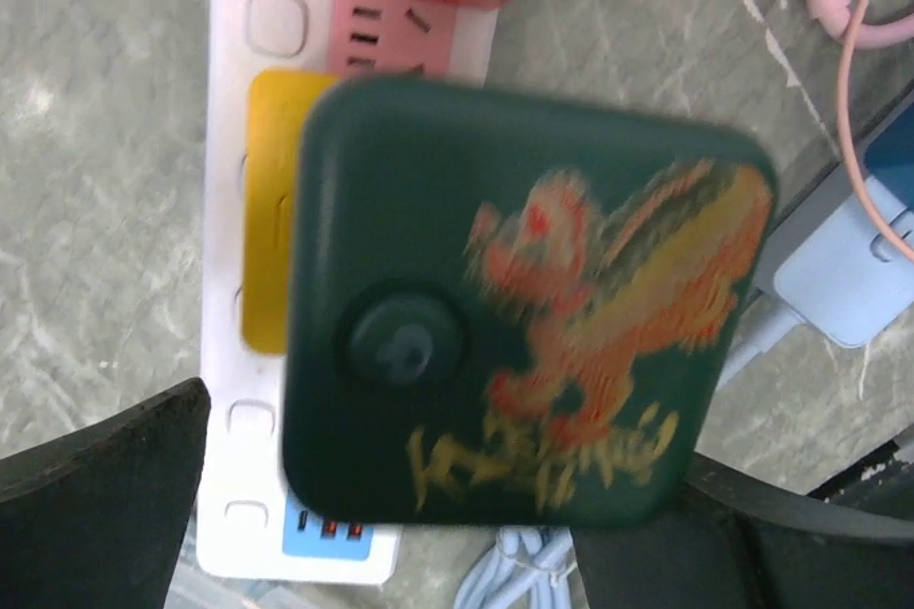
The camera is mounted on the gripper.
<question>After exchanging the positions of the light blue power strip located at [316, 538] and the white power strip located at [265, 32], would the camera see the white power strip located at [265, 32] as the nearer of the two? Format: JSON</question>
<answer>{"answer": "no"}</answer>
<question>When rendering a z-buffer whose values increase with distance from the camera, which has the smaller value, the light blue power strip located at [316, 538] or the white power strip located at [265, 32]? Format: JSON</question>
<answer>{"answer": "the white power strip"}</answer>
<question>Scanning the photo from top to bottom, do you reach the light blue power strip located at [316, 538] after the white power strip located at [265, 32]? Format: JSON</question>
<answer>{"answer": "yes"}</answer>
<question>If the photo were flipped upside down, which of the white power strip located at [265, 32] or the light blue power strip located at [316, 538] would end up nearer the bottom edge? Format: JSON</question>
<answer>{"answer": "the white power strip"}</answer>
